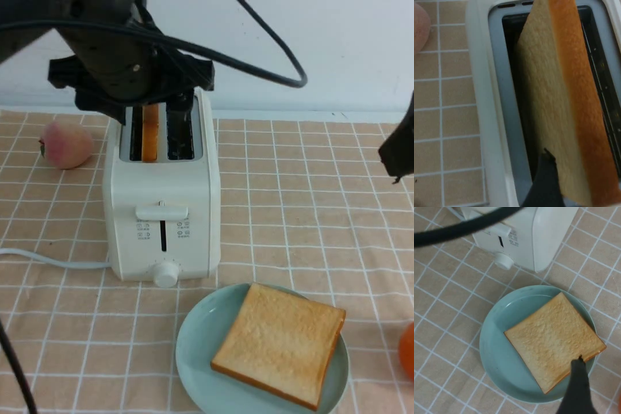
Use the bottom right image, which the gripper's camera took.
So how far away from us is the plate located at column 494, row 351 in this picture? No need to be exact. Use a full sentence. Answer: The depth of the plate located at column 494, row 351 is 17 in.
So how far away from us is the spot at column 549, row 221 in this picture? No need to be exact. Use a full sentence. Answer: The depth of the spot at column 549, row 221 is 13 in.
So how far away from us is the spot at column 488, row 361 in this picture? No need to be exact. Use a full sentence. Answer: The depth of the spot at column 488, row 361 is 17 in.
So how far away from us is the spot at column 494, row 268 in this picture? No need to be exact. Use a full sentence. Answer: The depth of the spot at column 494, row 268 is 19 in.
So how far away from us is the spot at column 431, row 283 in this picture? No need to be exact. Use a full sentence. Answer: The depth of the spot at column 431, row 283 is 19 in.
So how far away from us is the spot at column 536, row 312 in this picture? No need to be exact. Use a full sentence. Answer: The depth of the spot at column 536, row 312 is 16 in.
